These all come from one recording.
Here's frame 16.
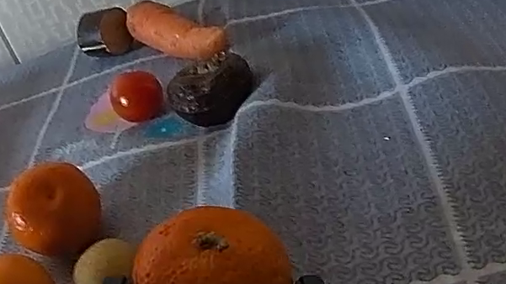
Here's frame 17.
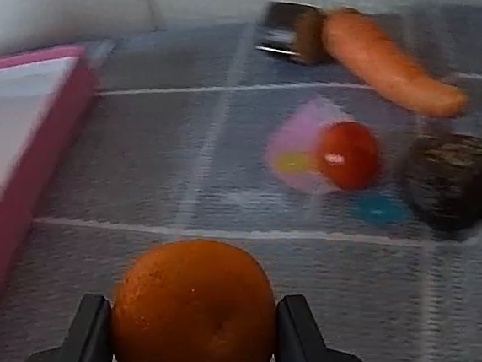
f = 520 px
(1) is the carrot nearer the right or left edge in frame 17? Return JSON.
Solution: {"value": "right"}
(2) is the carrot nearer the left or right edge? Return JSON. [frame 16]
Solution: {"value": "left"}
